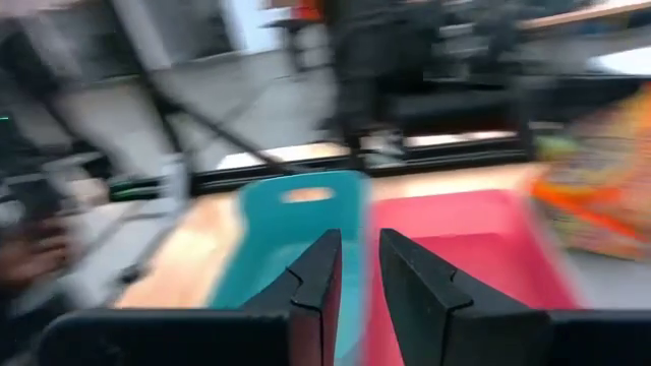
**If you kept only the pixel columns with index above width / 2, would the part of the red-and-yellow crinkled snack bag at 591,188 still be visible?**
yes

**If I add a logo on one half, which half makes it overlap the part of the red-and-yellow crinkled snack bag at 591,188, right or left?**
right

